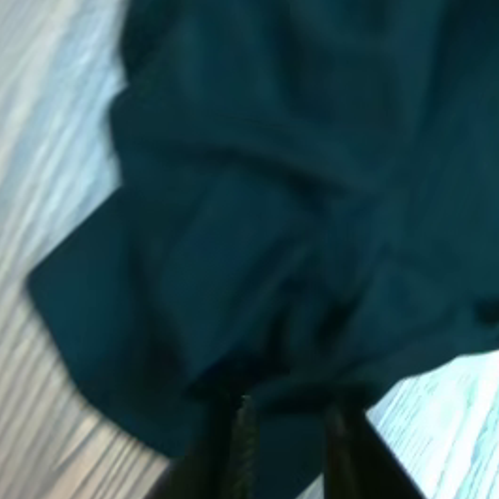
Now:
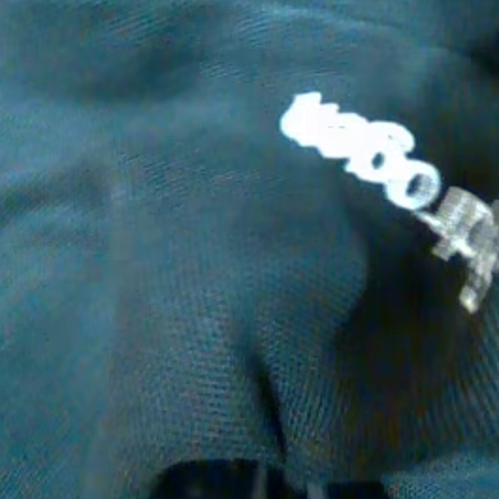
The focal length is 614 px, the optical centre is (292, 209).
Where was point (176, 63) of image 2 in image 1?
out of view
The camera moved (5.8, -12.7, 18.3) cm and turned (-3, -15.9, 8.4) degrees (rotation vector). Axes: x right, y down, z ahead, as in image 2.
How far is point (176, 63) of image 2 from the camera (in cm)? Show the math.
Same point in image 1: out of view, so can't triangulate
Depth ≈ 12.4 cm
